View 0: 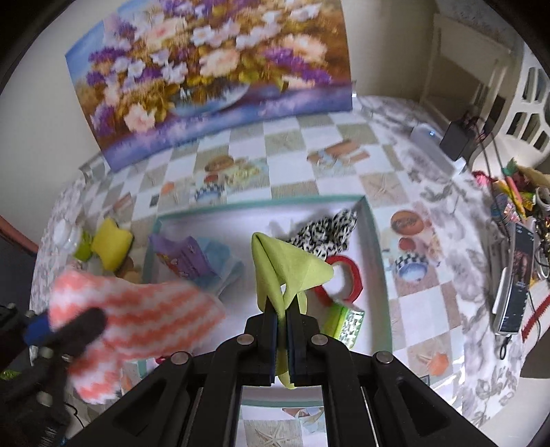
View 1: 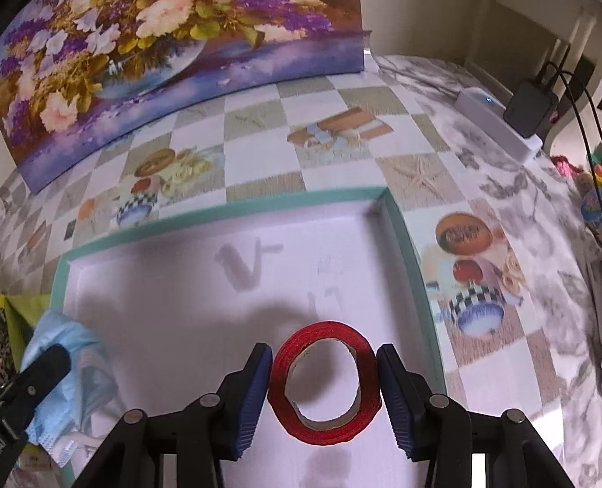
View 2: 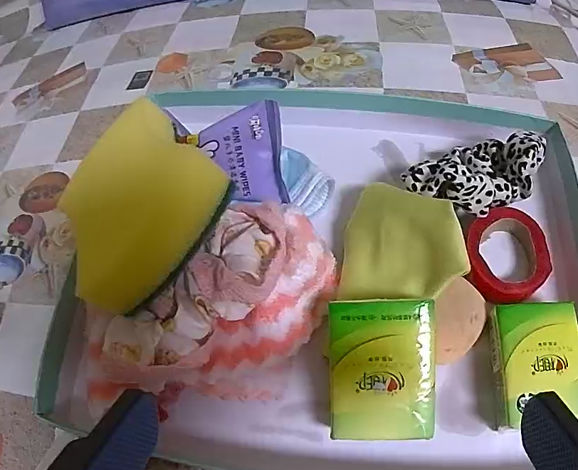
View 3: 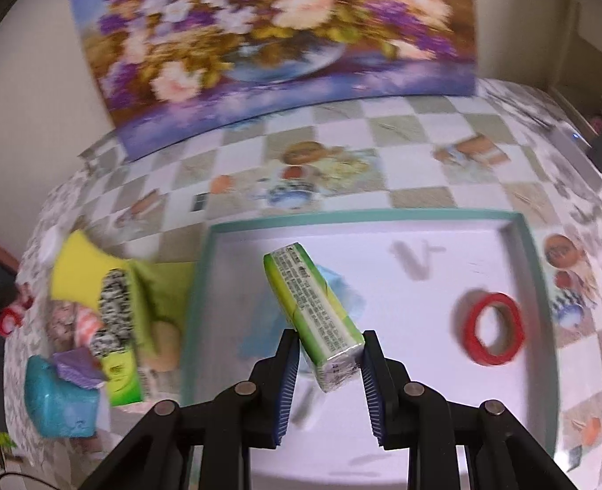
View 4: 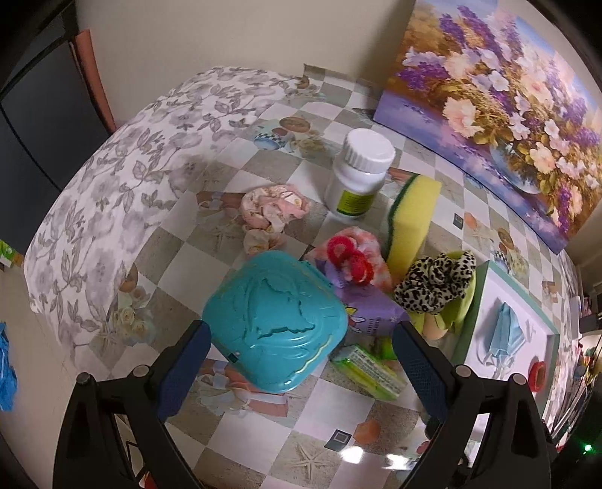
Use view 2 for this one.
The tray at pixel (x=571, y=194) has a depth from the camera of 231 millimeters.
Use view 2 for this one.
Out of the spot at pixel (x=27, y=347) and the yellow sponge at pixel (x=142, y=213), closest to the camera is the yellow sponge at pixel (x=142, y=213).
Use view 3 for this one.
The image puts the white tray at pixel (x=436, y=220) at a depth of 210 millimeters.
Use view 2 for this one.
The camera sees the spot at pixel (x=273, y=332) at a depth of 195 millimeters.
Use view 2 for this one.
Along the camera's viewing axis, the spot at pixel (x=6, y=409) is 221 millimeters out.
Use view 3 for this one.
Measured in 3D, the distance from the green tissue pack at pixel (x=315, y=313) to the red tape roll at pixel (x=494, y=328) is 165 millimeters.
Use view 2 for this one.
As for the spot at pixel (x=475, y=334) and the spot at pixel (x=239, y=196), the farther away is the spot at pixel (x=239, y=196).
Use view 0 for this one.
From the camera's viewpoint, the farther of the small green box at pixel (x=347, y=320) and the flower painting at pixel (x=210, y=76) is the flower painting.
